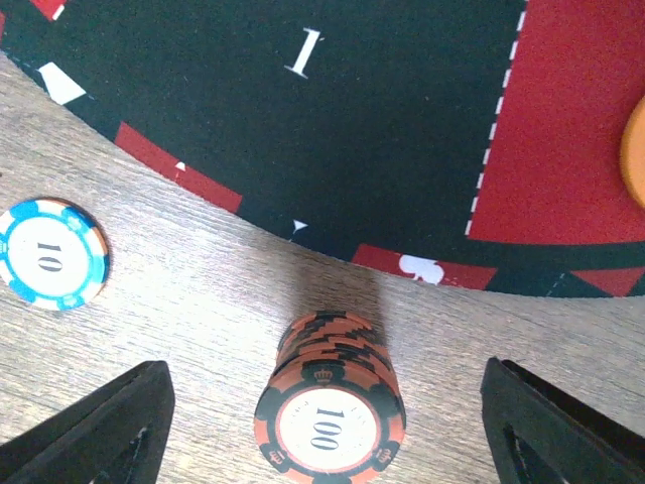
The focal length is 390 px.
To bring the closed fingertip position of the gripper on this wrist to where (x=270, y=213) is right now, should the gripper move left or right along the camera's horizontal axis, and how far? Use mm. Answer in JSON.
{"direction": "left", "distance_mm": 18}

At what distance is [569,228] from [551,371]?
0.178 ft

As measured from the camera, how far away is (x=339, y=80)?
11.7cm

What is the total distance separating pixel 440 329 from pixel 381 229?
4.3 centimetres

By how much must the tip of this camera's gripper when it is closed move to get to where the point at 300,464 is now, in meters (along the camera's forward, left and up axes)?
(0.012, 0.007, -0.027)

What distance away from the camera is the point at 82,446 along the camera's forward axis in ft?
0.201

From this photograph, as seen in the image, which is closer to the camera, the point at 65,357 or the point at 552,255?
the point at 552,255

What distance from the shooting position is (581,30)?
0.110 metres

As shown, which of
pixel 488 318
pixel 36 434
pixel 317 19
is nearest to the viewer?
pixel 36 434

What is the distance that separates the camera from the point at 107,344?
0.484 feet

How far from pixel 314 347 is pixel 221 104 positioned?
0.256 ft

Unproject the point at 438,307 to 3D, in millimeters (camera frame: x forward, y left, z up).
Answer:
(137, -41, -23)

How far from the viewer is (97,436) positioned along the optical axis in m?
0.065

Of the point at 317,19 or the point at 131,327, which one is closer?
the point at 317,19

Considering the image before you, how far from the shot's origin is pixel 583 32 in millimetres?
110

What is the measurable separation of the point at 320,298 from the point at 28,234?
0.103 m

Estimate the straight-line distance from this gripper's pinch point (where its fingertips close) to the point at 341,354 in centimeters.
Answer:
1.3

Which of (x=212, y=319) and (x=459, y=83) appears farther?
(x=212, y=319)

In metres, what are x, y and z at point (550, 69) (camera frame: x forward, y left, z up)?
(0.113, -0.067, 0.050)

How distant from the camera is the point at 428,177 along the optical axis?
0.123 m

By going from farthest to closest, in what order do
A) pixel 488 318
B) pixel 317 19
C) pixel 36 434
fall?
1. pixel 488 318
2. pixel 317 19
3. pixel 36 434

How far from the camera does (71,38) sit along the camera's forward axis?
0.384 feet

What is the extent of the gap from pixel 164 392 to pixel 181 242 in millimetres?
58

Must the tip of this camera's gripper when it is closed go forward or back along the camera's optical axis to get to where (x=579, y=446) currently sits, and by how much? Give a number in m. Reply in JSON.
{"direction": "back", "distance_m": 0.036}

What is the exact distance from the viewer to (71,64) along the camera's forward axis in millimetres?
119

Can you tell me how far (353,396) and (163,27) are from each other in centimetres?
11.7

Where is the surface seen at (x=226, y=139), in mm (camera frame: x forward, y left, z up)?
(123, 30, 32)
